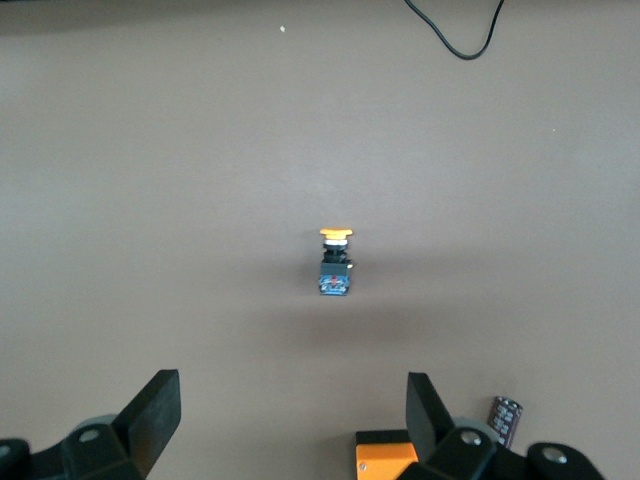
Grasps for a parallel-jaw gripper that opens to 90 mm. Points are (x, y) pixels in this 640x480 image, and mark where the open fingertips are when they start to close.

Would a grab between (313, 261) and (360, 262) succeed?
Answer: Yes

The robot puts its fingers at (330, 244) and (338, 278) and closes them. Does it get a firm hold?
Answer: No

